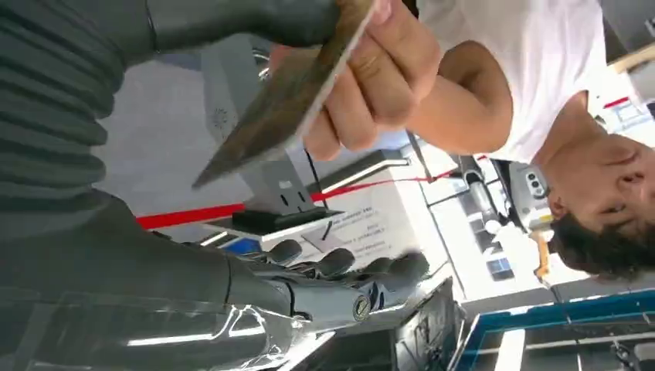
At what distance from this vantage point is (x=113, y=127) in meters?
1.98

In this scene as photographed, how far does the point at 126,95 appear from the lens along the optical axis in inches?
69.87
